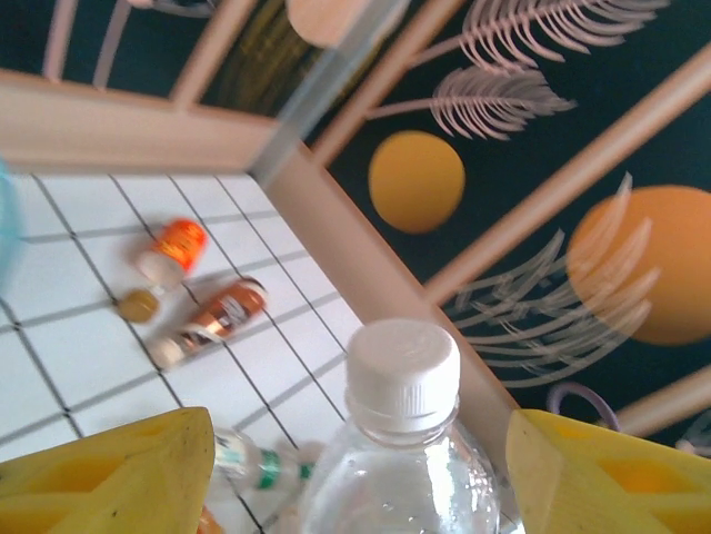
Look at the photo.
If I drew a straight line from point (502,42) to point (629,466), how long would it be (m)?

0.741

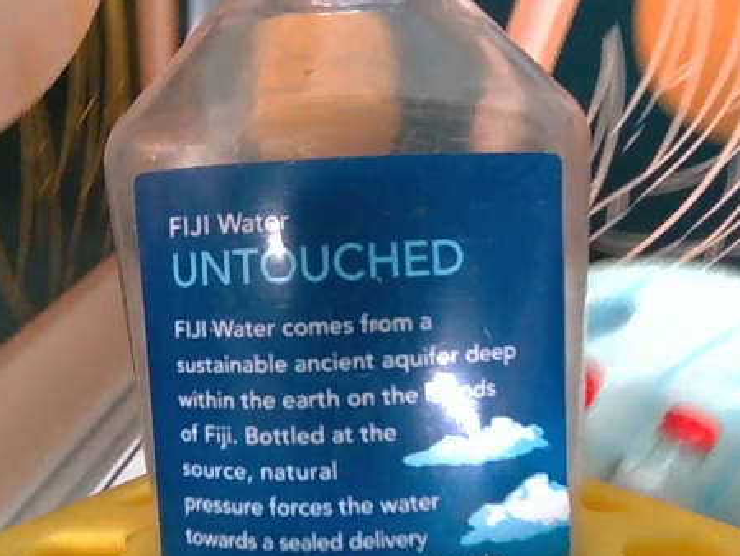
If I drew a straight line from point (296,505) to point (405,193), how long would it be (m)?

0.031

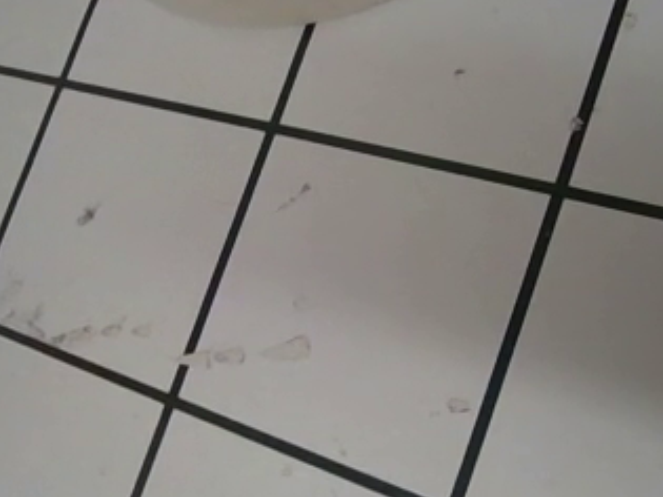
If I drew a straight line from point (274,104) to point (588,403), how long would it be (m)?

0.144

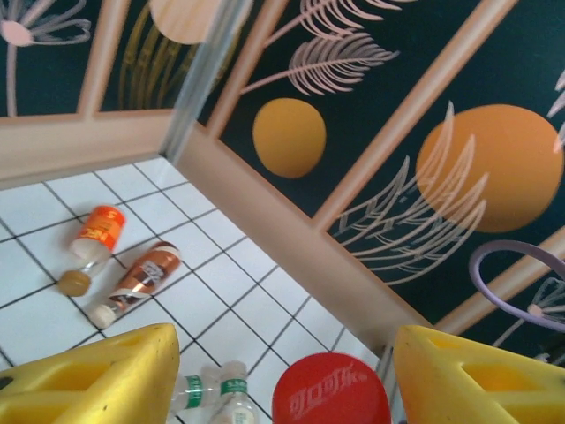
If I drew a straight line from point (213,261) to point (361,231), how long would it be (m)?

0.323

